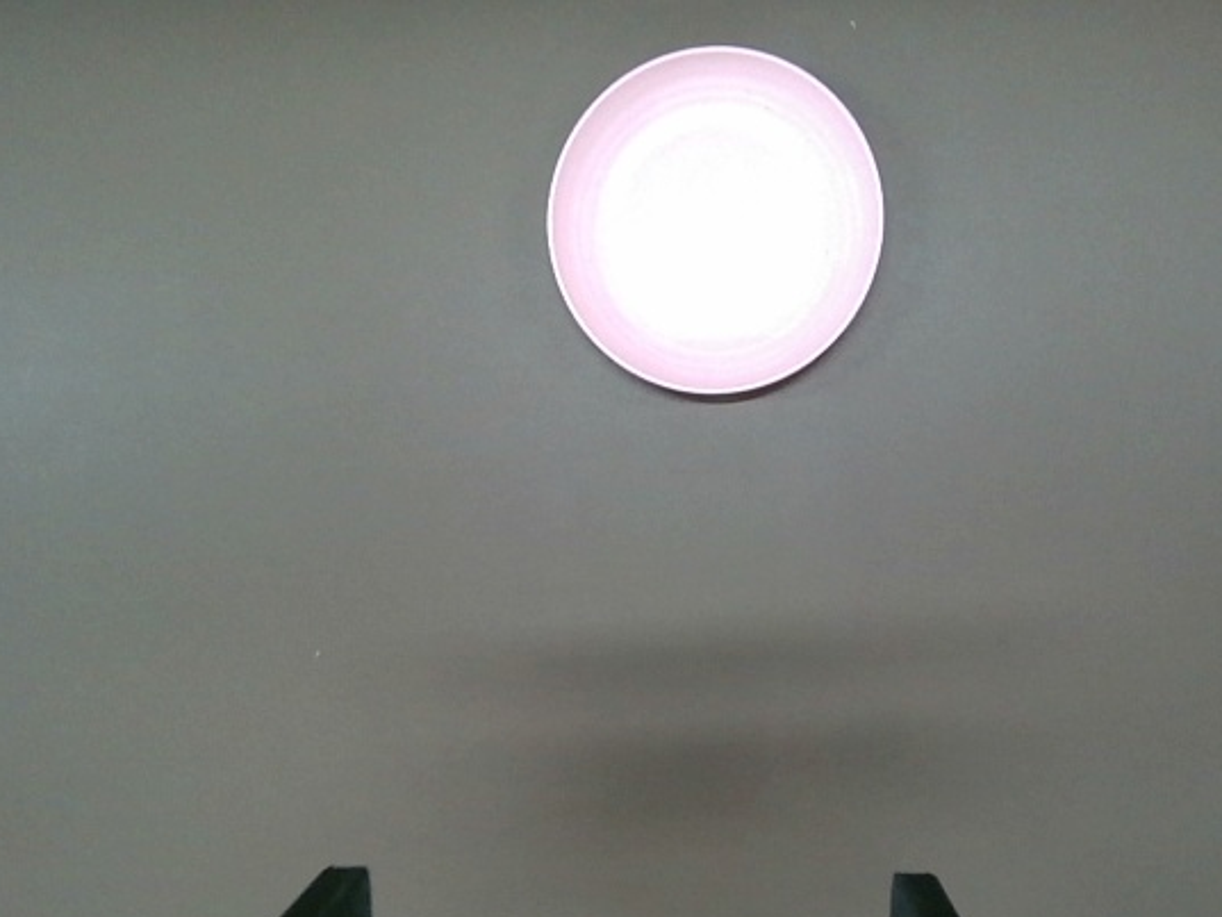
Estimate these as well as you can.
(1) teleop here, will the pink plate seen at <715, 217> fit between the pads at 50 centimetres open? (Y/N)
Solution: Y
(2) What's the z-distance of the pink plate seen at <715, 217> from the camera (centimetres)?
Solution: Around 53 centimetres.
